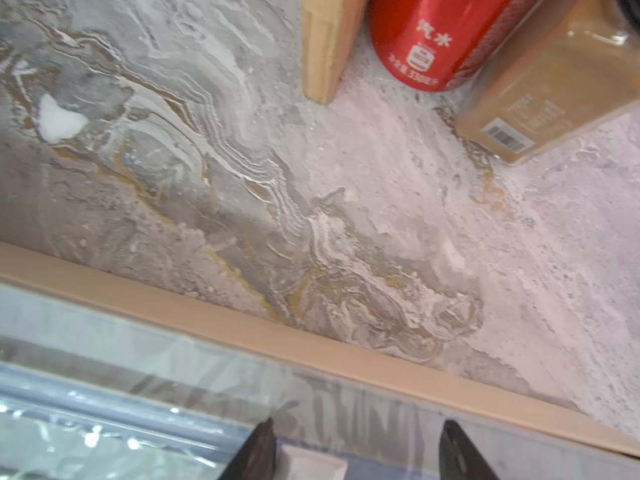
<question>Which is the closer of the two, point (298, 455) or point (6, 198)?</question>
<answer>point (298, 455)</answer>
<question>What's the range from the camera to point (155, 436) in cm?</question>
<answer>approx. 10.0 cm</answer>
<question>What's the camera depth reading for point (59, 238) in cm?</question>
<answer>approx. 16.3 cm</answer>
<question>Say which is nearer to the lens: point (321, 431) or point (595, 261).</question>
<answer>point (321, 431)</answer>
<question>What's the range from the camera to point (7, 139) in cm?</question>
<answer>approx. 16.7 cm</answer>
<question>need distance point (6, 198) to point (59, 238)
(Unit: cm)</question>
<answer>approx. 2.7 cm</answer>
